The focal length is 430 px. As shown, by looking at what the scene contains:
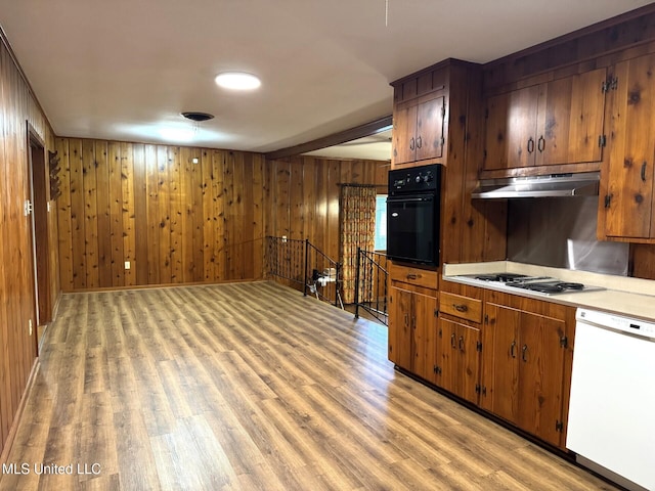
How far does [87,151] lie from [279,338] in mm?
4653

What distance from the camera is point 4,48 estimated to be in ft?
8.96

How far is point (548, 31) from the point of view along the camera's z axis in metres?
2.52

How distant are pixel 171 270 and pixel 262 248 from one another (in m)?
1.71

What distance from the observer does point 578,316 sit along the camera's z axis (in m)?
2.23

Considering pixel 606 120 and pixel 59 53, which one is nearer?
pixel 606 120

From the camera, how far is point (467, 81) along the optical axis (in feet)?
10.2

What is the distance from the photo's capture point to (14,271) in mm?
2828

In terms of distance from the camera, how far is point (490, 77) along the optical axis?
3.12 m

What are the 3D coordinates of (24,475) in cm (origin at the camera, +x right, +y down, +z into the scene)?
(-154, 116, 216)

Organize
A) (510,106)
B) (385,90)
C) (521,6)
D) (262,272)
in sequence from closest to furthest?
(521,6) → (510,106) → (385,90) → (262,272)

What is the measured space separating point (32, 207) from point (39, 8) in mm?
2082

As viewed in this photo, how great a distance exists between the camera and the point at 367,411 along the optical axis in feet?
9.54

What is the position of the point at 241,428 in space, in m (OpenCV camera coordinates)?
(-0.54, 1.14, 2.67)

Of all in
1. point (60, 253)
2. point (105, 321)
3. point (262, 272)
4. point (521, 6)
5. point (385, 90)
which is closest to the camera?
point (521, 6)

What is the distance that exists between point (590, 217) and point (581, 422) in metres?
1.31

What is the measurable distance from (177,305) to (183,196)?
87.5 inches

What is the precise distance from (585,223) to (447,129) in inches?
44.1

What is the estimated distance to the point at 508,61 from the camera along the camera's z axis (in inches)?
117

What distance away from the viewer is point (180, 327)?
4.93 meters

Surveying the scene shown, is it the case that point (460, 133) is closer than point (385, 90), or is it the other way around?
point (460, 133)

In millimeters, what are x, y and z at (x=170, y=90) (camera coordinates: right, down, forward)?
(-1423, -1405, 3863)

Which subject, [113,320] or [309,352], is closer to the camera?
[309,352]
